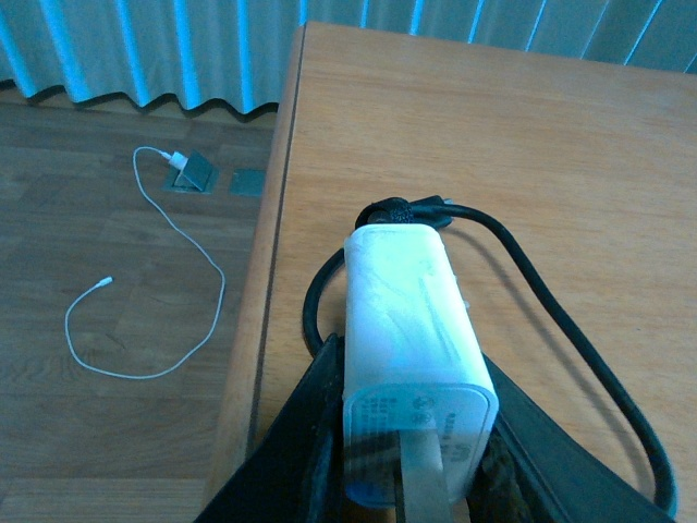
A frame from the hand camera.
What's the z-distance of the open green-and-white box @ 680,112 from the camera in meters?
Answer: No open green-and-white box in this image.
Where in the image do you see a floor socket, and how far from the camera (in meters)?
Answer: 195,172, 1.108 m
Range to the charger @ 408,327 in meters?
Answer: About 0.078 m.
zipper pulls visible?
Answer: No.
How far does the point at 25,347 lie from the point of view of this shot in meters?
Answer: About 0.698 m.
